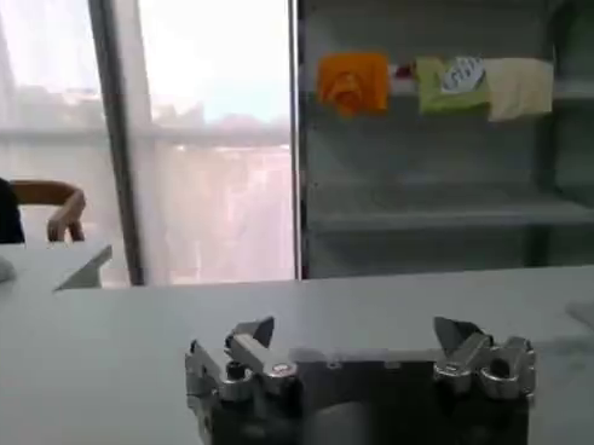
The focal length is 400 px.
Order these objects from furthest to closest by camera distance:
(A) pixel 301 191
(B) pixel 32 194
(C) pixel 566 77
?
(B) pixel 32 194, (C) pixel 566 77, (A) pixel 301 191

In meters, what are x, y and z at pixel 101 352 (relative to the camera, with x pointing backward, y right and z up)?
(-0.418, -0.197, -0.132)

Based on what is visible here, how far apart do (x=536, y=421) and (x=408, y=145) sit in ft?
4.062

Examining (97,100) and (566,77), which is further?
(97,100)

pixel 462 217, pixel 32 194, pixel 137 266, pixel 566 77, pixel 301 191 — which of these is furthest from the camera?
pixel 137 266

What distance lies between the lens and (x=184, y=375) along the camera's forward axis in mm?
377

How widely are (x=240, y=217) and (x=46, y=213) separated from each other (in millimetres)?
774

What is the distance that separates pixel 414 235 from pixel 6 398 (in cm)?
133.7

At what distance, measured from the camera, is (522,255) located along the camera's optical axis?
152.3cm

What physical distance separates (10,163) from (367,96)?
1.483 metres

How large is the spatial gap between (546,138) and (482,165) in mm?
247

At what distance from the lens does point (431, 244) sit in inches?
59.31

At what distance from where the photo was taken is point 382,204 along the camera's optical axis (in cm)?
121.8

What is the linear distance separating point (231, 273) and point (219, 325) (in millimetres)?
1331

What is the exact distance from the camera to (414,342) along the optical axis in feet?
1.345

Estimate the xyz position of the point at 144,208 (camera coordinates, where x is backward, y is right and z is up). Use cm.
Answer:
(-172.4, -63.1, 5.7)

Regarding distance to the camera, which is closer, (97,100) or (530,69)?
(530,69)

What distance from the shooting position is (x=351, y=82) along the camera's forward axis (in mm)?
998

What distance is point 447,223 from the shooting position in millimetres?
1099

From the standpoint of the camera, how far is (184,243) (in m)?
1.757

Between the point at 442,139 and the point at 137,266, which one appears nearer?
the point at 442,139

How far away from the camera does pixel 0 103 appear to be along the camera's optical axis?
5.320 feet

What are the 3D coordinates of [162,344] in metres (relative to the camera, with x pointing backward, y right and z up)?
(-0.427, -0.139, -0.127)
